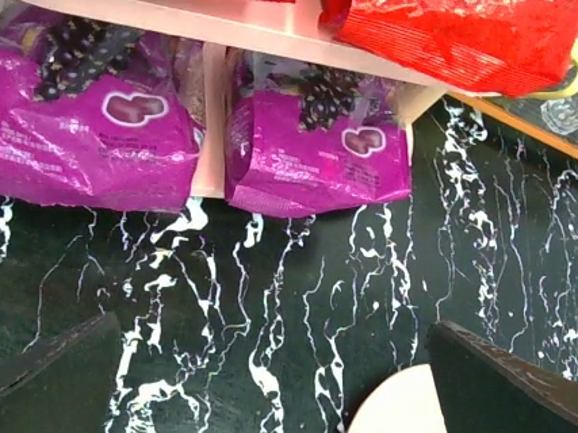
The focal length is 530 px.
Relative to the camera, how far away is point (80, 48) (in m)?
0.318

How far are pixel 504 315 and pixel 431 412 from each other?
14.1 centimetres

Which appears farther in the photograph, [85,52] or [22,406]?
[85,52]

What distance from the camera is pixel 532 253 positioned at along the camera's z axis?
55.7 centimetres

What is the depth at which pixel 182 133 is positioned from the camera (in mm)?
323

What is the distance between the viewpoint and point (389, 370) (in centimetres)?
42.8

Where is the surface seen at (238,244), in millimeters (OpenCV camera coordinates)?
(-40, 22, 418)

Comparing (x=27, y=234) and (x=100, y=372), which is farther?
(x=27, y=234)

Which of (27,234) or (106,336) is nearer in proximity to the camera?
(106,336)

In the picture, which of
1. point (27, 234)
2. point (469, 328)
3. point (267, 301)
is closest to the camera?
point (27, 234)

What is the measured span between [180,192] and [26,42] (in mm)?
121

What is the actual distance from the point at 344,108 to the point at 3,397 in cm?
34.7

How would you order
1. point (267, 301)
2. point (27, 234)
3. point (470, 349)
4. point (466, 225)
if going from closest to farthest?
point (470, 349), point (27, 234), point (267, 301), point (466, 225)

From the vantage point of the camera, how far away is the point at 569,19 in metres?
0.253

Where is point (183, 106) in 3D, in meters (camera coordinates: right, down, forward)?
(-0.067, -0.070, 0.341)

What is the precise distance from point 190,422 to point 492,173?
0.414m

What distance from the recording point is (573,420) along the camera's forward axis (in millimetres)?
77

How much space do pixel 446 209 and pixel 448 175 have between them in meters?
0.042

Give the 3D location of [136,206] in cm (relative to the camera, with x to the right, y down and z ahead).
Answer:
(-9.6, -0.6, 33.3)

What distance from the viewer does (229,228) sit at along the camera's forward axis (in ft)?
1.379

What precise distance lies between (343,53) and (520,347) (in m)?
0.364

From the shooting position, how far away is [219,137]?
0.413 meters

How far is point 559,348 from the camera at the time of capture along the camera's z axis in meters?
0.519
